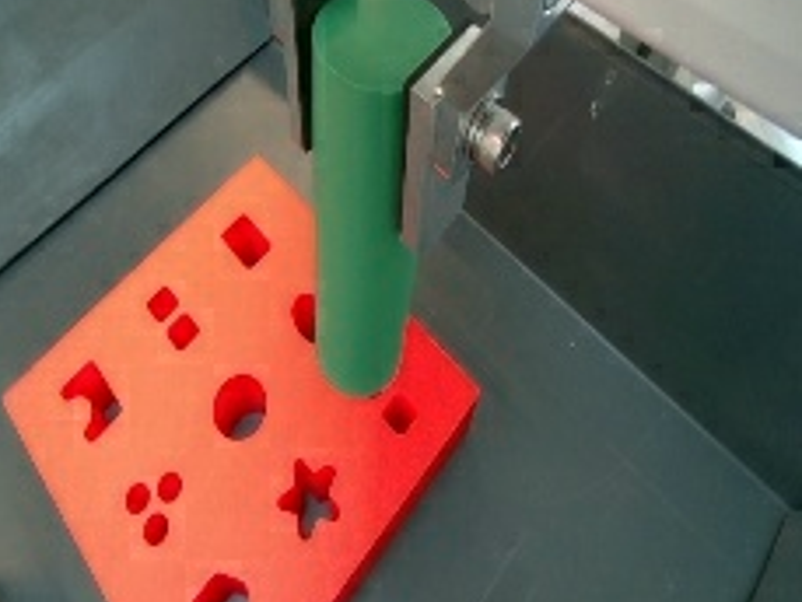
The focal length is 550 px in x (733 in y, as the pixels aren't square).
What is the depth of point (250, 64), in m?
0.55
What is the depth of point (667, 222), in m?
0.35
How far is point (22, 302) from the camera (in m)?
0.45
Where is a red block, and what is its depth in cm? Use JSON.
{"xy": [141, 425], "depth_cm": 35.1}
